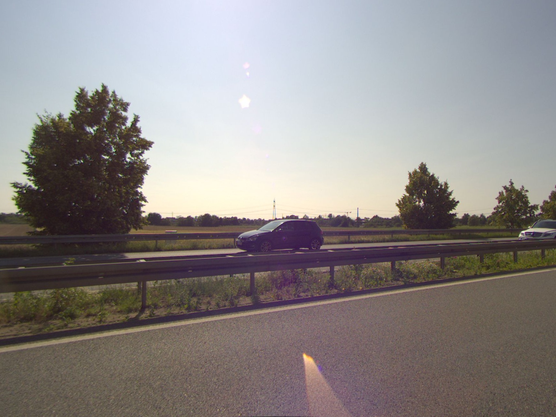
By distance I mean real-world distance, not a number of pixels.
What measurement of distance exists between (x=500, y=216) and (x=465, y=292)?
1640 inches

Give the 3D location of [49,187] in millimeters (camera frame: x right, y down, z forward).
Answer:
(-10350, -905, 15565)

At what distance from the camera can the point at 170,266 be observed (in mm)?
5605

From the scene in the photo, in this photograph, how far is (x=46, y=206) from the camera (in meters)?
15.7

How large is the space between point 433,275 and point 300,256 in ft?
12.5

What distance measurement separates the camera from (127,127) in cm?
1781

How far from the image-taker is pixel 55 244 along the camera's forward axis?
46.2 feet

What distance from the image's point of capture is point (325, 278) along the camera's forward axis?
744 cm

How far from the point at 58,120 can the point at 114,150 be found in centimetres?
367

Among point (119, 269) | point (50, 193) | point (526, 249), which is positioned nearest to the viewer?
point (119, 269)

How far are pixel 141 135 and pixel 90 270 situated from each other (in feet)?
50.3

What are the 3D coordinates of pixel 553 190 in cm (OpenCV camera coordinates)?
(3871, -242, 4796)

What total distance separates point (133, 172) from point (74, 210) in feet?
10.8

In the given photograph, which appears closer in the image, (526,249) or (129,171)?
(526,249)

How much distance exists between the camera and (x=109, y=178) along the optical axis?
1699 cm

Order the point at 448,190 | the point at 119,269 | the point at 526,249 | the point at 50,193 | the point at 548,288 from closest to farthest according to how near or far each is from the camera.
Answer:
the point at 119,269 < the point at 548,288 < the point at 526,249 < the point at 50,193 < the point at 448,190

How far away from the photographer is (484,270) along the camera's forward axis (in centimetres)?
910

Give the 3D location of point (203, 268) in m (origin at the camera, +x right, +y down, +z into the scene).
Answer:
(-1.27, 0.99, 5.84)

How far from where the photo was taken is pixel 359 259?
7647mm

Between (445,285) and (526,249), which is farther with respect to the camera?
(526,249)

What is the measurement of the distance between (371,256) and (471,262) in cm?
476

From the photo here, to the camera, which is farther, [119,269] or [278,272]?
[278,272]

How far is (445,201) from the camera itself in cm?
3124
